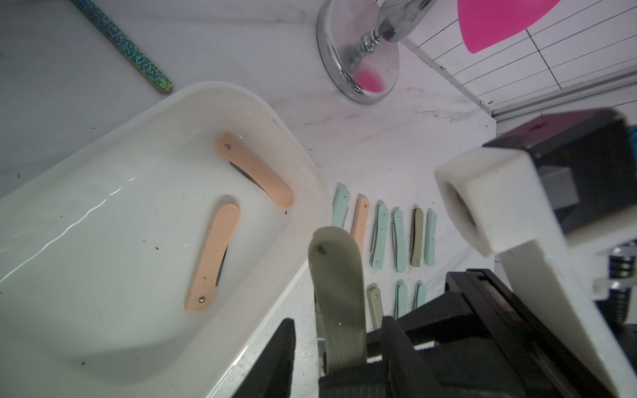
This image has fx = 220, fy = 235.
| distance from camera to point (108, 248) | 175 millimeters |
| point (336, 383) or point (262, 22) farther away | point (262, 22) |
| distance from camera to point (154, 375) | 191 millimeters |
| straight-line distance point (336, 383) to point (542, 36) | 648 millimeters |
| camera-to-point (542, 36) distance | 432 millimeters |
